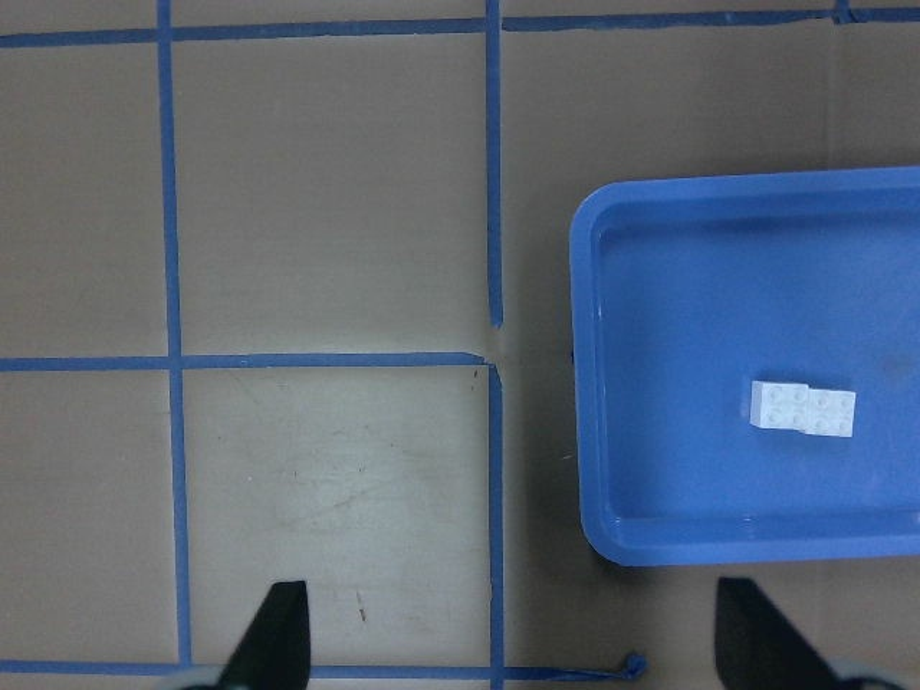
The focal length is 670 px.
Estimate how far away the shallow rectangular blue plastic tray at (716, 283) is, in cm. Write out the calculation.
True size: about 26.3 cm
Edges: (743, 176), (759, 559)
Apparent size = sqrt((759 - 743)^2 + (559 - 176)^2) = 383 px
Depth = focal length * true size / apparent size = 670 * 26.3 / 383 = 46.0 cm
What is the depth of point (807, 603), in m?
0.49
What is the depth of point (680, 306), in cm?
48.4
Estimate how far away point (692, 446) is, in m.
0.49
